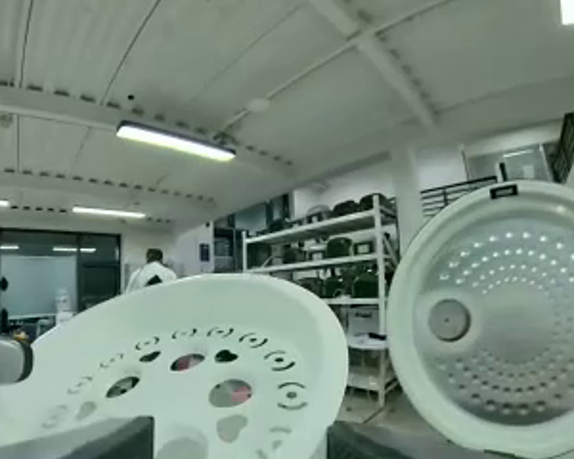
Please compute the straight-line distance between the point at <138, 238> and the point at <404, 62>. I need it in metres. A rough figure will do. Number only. 5.0
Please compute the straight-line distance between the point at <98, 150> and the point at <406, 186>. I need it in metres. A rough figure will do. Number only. 3.4
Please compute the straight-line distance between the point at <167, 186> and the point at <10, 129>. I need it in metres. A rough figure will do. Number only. 2.4
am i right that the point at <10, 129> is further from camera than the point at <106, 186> No.
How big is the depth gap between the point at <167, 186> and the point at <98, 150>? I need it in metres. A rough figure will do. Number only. 1.4
